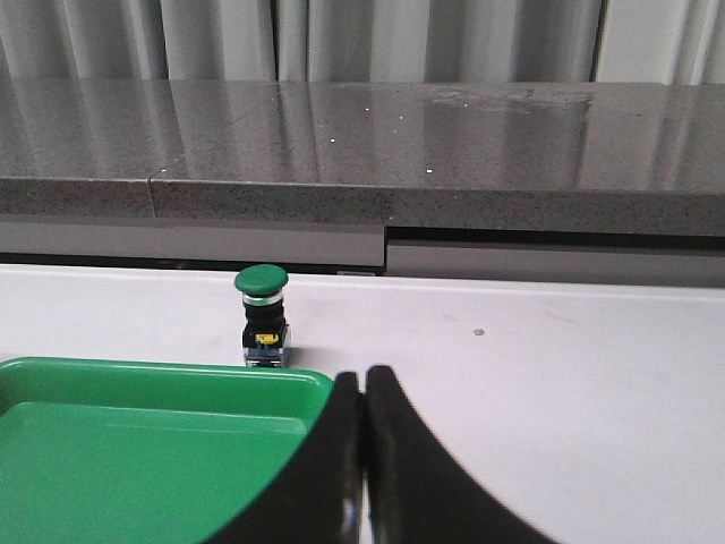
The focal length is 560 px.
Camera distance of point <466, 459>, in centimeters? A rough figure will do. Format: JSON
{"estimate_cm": 34}
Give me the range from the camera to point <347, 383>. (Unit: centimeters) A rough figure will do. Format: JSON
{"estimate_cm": 11}
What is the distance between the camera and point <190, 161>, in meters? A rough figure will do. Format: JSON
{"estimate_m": 0.59}
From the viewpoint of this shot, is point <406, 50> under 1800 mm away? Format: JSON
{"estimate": true}
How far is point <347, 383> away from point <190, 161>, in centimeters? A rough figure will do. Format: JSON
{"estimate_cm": 53}
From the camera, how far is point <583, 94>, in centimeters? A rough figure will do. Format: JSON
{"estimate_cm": 90}
